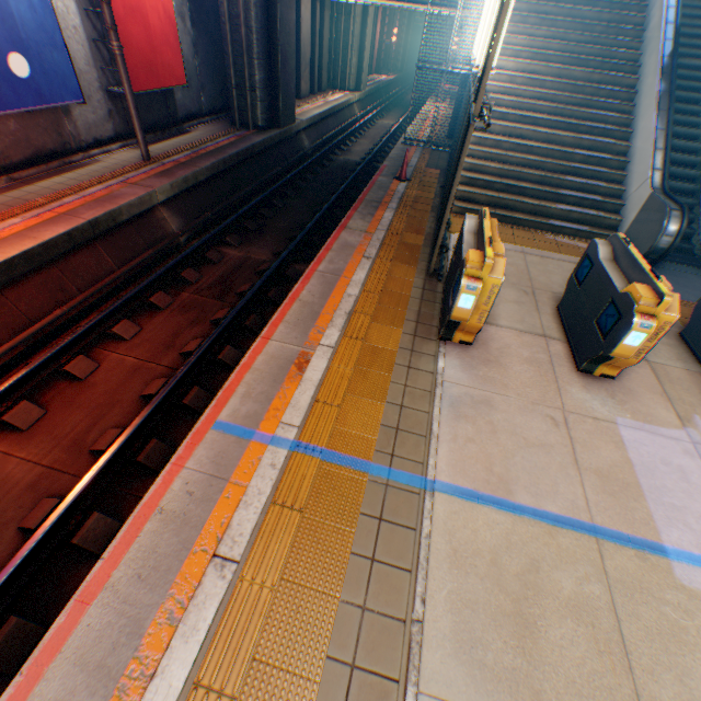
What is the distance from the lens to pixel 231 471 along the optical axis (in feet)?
11.2

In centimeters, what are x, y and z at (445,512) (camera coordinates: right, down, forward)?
(89, 152, 329)

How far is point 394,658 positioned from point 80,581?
132 inches

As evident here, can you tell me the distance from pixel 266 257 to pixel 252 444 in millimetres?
6322

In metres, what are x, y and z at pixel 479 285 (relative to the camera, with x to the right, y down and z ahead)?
(1.55, -0.79, 4.23)

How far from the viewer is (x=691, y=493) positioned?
146 inches

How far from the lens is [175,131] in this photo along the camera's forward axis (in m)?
12.0

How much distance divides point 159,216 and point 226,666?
9.09m

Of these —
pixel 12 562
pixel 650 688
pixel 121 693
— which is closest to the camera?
pixel 121 693

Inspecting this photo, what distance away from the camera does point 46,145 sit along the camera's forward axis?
833 cm

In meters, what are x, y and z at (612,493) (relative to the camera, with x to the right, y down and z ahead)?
(2.70, 1.47, 3.61)

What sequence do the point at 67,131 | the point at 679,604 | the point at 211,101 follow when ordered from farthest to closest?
1. the point at 211,101
2. the point at 67,131
3. the point at 679,604

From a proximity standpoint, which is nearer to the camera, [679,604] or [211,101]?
[679,604]

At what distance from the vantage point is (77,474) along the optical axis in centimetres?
445

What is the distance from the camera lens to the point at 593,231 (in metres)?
8.41

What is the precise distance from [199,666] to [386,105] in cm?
3275

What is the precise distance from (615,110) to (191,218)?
11.7m

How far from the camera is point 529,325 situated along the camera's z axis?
5.66 metres

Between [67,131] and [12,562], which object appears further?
[67,131]

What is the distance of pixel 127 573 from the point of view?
8.95 ft

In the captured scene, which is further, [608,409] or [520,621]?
[608,409]

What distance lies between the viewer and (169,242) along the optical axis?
852cm

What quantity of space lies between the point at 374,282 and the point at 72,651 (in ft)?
18.1
